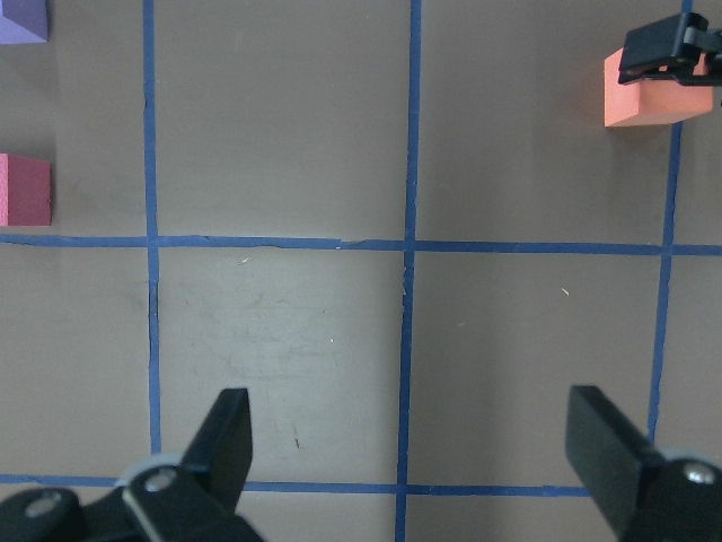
I need to line up with the pinkish-red block at (24, 175). How far sideways?
Answer:
Left 31.8 centimeters
distance gripper fingertips→the orange block at (640, 102)?
Answer:
Approx. 37.0 centimeters
What distance along the pointing axis separates the jaws from the pinkish-red block at (24, 175)?
Answer:
Approx. 30.7 centimeters
